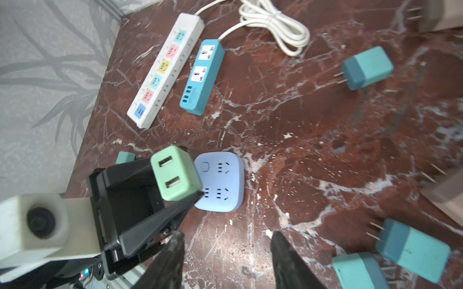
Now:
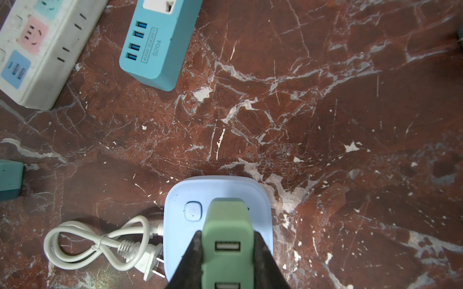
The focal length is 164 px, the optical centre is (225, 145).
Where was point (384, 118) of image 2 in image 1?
[304, 119]
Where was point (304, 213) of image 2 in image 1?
[262, 172]
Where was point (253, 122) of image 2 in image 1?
[238, 127]
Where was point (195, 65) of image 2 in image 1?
[213, 101]
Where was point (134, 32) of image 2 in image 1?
[186, 90]
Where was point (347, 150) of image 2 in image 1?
[285, 137]
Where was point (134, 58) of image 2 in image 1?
[186, 101]
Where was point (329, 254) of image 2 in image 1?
[275, 195]
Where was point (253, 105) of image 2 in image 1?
[239, 118]
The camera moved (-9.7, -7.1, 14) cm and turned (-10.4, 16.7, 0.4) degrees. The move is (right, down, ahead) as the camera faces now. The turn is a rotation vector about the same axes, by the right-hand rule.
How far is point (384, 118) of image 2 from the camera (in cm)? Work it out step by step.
Match in image 1: (304, 119)
Lens distortion: small
With the camera's turn undone = (304, 119) rotated by (10.4, -16.7, -0.4) degrees = (253, 91)
Disparity in x = 253 - 384 = -131 px
Pixels from centre = 253 - 225 = 28 px
Depth = (focal length * move right - pixels from centre * move ahead) / disparity = (164 * (-9.7) - 28 * 14) / (-131) = (-1590.8 - 392) / (-131) = -1982.8 / (-131) = 15.1 cm
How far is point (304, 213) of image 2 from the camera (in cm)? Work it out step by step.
Match in image 1: (262, 172)
Lens distortion: small
With the camera's turn undone = (262, 172) rotated by (10.4, -16.7, -0.4) degrees = (213, 141)
Disparity in x = 213 - 304 = -91 px
Pixels from centre = 213 - 225 = -12 px
Depth = (focal length * move right - pixels from centre * move ahead) / disparity = (164 * (-9.7) - (-12) * 14) / (-91) = (-1590.8 - (-168)) / (-91) = -1422.8 / (-91) = 15.6 cm
